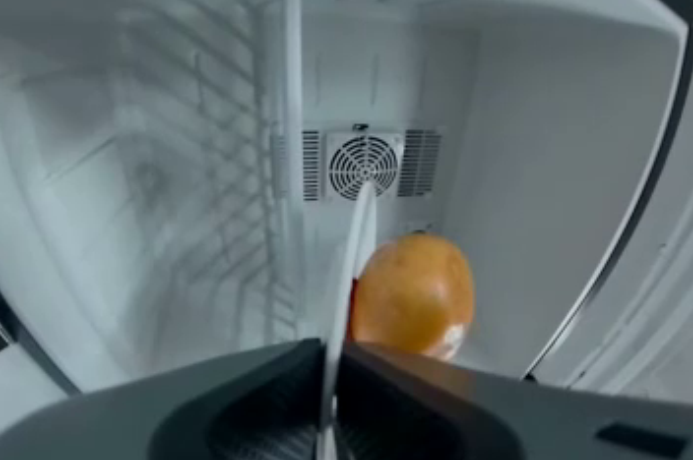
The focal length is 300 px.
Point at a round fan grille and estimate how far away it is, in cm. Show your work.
Pixel: (363, 160)
Edges: (330, 171), (396, 161)
Apparent size = sqrt((396 - 330)^2 + (171 - 161)^2) = 67 px
Actual size ≈ 7.9 cm
Depth = focal length * actual size / apparent size = 300 * 7.9 / 67 = 35.4 cm
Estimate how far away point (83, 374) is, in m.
0.164
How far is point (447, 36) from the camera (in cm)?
29.0
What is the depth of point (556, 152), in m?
0.226
